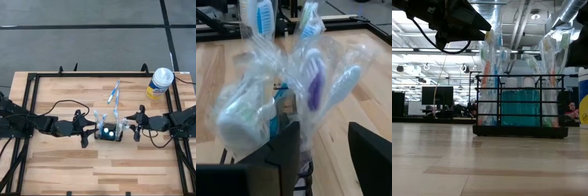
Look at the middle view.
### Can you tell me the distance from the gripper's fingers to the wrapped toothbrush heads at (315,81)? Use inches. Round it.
About 1 in from the wrapped toothbrush heads at (315,81).

